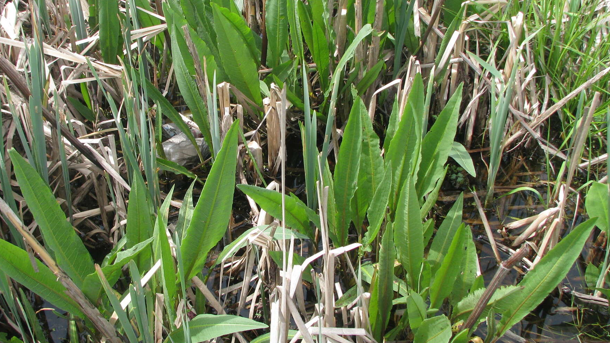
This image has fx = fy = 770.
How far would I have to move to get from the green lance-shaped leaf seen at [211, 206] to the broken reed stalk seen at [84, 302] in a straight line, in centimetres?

About 27.8 cm apart.

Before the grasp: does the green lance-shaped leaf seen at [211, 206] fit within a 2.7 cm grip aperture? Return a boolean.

False

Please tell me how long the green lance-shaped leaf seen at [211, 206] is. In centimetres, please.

It's about 30.0 cm long.

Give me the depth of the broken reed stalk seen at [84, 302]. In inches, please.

Roughly 49.9 in from the viewpoint.

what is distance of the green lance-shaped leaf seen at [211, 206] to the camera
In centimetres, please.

Maybe 138.1 cm.

